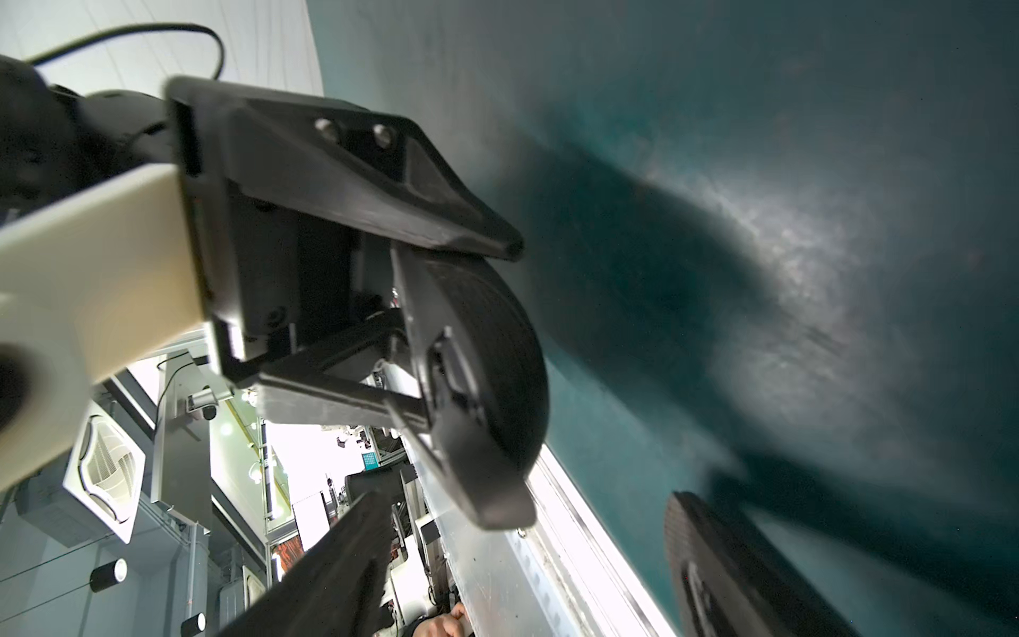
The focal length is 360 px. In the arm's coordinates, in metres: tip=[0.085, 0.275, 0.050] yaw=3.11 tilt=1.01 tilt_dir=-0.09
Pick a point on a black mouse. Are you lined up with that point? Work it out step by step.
Black mouse: pixel (485, 386)
Spot straight below the gripper: (635, 449)
Gap right in the picture ≈ -0.001 m
Gap up in the picture ≈ 0.041 m
Picture right, in the arm's axes = (cos(yaw), sin(yaw)) = (cos(3.11), sin(3.11)) = (-1.000, 0.032)
Picture up, in the arm's axes = (-sin(yaw), cos(yaw)) = (-0.032, -1.000)
Move = gap right * picture right + gap up * picture up = -0.001 * (-1.000, 0.032) + 0.041 * (-0.032, -1.000) = (0.000, -0.041) m
Target = tip + move = (0.085, 0.275) + (0.000, -0.041) = (0.085, 0.234) m
Distance to move = sqrt(0.000^2 + (-0.041)^2) = 0.041 m
Lined up (within 0.02 m)? 0.041 >= 0.02, so no
